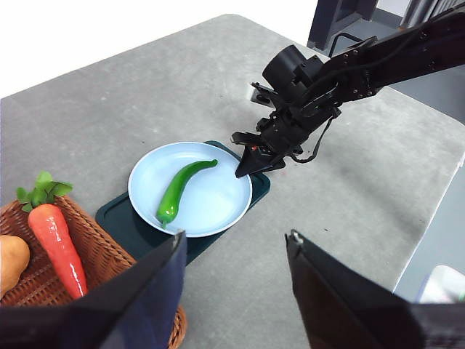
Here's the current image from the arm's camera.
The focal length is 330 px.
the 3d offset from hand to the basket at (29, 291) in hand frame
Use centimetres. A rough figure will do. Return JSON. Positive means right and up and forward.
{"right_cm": -27, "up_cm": -22, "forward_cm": 23}

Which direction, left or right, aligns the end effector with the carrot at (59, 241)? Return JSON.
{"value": "left"}

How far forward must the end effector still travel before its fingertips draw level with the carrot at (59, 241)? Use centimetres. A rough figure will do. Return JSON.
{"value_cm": 25}

